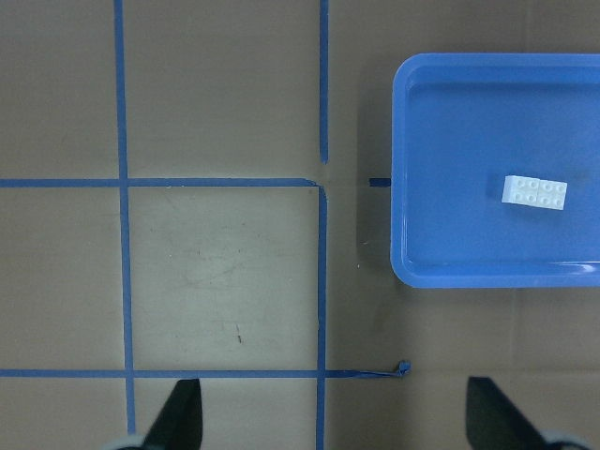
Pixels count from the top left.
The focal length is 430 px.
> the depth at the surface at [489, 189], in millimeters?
528 millimeters.
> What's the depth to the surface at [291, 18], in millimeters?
513 millimeters.
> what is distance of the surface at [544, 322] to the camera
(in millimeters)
543 millimeters.
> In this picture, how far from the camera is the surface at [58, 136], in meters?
0.524 meters.
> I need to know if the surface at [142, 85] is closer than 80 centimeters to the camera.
Yes.
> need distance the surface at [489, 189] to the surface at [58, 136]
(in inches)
20.8 inches.
